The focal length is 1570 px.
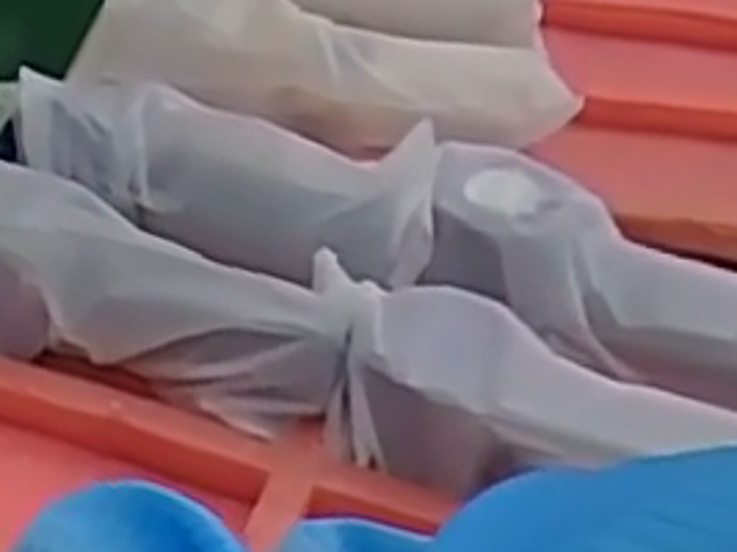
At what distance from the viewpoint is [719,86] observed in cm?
80.4

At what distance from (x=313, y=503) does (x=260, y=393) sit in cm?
4.3

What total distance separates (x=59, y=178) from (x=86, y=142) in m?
0.017

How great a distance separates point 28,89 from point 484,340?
0.637 ft

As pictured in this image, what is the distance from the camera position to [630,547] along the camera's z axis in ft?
1.032

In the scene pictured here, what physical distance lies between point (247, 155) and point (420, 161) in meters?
0.064

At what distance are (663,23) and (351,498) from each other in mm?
432

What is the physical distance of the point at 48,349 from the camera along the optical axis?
1.800ft

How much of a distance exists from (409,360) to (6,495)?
14.0cm

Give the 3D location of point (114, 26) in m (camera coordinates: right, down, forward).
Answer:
(-0.111, -0.109, 0.684)

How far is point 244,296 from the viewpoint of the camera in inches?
20.96

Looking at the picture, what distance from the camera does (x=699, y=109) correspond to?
0.785 metres

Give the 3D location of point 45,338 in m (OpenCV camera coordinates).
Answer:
(-0.113, 0.022, 0.543)

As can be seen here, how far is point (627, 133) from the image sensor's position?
0.766 m

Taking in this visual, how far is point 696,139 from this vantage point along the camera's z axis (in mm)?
769

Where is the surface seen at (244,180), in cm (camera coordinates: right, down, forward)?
(-4.6, -3.5, 58.4)

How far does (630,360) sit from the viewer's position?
1.920 feet

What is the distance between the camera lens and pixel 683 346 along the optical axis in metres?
0.582
